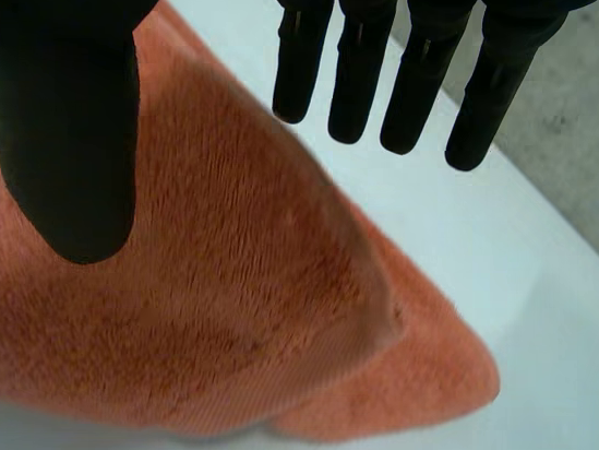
### What depth does the camera see the point at 467,282 at? Reply in plain English.
I'd estimate 34.3 centimetres.

### How much deeper does the point at 256,2 sit in the image than the point at 479,328? Reply in plain English.
9.1 centimetres farther.

### distance from camera to the point at 490,333? Reply in plain English.
31.9 centimetres from the camera.

### How far back from the lens is the point at 598,13? Reply in plain English.
Somewhere near 49.5 centimetres.

### How far away from the viewer does the point at 568,217 sit? Reply in plain English.
Maybe 56.4 centimetres.

